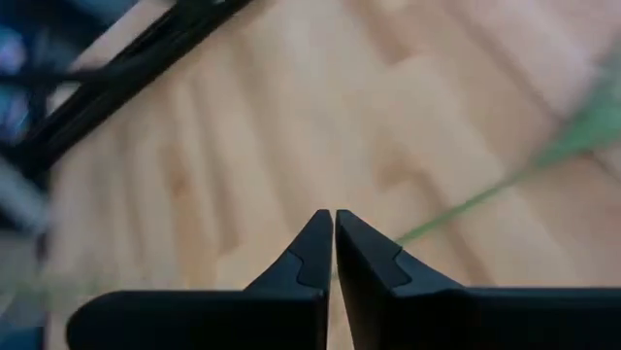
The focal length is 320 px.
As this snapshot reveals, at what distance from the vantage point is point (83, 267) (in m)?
0.399

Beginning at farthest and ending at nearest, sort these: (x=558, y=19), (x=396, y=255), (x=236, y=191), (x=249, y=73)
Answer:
(x=249, y=73)
(x=236, y=191)
(x=558, y=19)
(x=396, y=255)

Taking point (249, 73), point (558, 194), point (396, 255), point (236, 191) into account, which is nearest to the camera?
point (396, 255)

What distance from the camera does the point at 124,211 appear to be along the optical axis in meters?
0.394

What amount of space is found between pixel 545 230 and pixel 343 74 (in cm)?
20.5

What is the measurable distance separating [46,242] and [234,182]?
34.0cm

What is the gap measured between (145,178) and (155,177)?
2.0cm

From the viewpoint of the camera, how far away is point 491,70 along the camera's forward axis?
0.244 meters

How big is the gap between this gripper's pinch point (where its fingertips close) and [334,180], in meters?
0.170

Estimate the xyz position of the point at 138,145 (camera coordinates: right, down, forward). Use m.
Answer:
(-0.227, -0.036, 0.418)

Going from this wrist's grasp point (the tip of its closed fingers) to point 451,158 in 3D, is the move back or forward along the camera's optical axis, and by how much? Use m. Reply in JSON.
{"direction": "forward", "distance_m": 0.130}

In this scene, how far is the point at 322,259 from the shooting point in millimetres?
71

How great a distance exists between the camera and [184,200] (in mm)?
352

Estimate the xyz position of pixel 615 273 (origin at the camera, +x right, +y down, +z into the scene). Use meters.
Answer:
(0.179, 0.059, 0.183)

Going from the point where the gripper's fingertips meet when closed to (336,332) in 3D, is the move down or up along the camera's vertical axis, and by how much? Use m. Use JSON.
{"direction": "down", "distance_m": 0.105}

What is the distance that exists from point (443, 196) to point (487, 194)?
29 millimetres

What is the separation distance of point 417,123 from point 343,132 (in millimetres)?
65

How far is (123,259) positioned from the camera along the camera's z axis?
1.217 feet

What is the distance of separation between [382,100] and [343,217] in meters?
0.203

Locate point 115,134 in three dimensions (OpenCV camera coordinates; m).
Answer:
(-0.275, -0.054, 0.447)

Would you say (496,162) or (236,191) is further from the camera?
(236,191)

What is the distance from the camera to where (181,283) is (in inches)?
12.68

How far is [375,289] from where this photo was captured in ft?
0.217

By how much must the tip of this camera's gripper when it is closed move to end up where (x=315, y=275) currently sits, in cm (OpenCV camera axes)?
(-0.9, 0.2, -4.6)

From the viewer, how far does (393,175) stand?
256mm

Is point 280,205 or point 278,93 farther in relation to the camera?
point 278,93
